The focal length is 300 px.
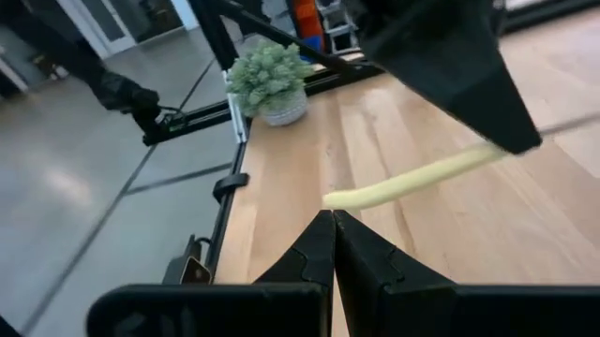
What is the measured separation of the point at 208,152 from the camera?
2.48 metres

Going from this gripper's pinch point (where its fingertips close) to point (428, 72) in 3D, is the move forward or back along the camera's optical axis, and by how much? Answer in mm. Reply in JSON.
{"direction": "forward", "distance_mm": 31}

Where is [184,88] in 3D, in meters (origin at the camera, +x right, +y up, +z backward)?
(-1.376, 0.971, -3.562)

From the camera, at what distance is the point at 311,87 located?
0.64m

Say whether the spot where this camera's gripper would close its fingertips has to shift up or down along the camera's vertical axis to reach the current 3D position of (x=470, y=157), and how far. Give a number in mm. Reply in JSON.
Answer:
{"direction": "up", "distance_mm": 25}

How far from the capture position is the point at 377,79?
608 mm

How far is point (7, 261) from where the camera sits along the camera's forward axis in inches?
86.73

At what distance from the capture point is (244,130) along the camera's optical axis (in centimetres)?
59.8

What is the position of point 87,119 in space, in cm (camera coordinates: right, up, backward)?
(-300.2, 72.4, -422.7)

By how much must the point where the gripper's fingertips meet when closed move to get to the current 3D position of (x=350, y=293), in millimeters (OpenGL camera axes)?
(3, -14, 29)

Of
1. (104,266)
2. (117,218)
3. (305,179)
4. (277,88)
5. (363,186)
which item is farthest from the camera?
(117,218)

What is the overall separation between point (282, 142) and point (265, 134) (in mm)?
60

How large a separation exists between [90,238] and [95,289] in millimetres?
538

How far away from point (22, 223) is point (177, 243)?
1.87 meters

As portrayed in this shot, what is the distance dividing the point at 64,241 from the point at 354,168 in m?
2.55

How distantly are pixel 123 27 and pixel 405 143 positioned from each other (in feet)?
19.07

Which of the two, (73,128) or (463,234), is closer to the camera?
(463,234)

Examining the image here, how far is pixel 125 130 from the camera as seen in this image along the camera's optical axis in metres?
3.50

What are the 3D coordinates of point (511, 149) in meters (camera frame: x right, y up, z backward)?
(0.092, 0.009, -0.132)

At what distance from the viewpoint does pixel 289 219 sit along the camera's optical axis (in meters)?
0.40

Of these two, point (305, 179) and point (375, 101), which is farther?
point (375, 101)

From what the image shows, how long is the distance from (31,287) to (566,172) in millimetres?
2636

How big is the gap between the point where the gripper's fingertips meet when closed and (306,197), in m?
0.31

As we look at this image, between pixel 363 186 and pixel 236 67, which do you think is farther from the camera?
pixel 236 67

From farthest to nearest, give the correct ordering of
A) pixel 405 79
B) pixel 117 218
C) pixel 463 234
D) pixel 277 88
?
pixel 117 218 > pixel 277 88 > pixel 463 234 > pixel 405 79

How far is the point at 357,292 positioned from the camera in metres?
0.07

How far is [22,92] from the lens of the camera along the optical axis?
463.1 cm
